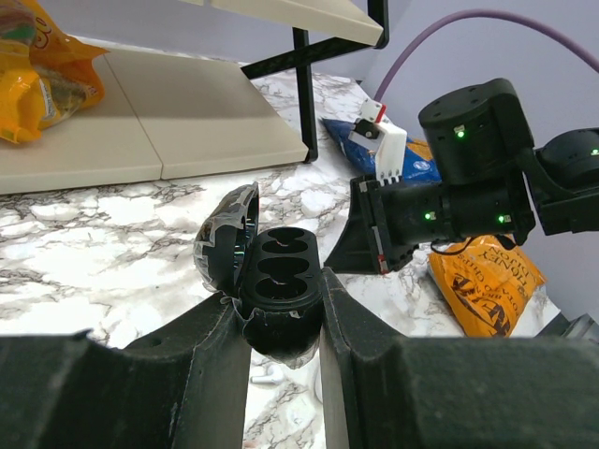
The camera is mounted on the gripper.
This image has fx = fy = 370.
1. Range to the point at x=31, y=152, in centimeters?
about 35.9 cm
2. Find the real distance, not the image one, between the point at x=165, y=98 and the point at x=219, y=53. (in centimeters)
about 23.5 cm
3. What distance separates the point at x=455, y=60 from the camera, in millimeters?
about 797 mm
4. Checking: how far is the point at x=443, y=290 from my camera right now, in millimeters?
about 523 mm
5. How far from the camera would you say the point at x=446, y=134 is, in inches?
about 10.9 in
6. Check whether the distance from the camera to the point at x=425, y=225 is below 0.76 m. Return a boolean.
true
